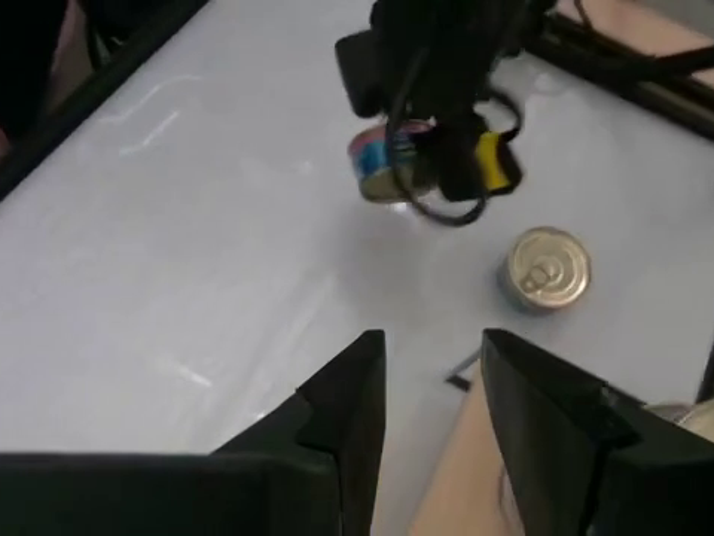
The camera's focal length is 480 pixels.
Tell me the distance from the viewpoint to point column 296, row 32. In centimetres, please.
around 61.7 centimetres

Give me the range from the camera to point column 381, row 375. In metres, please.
around 0.094 metres

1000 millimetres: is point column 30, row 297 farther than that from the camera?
no

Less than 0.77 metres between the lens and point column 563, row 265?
yes

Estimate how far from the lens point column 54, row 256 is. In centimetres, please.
around 49.8 centimetres

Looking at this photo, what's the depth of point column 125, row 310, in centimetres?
around 48.1 centimetres

